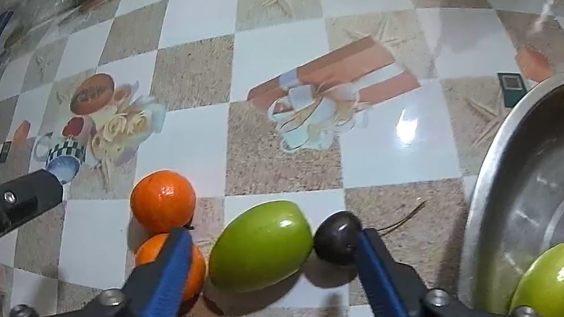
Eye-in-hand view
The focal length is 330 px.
**I'd like to know the width of the oval green fruit at (261, 252). (in millimeters)**
approx. 36 mm

**Between the checkered tablecloth at (325, 8) and the oval green fruit at (261, 252), which is at greater depth?**
the checkered tablecloth

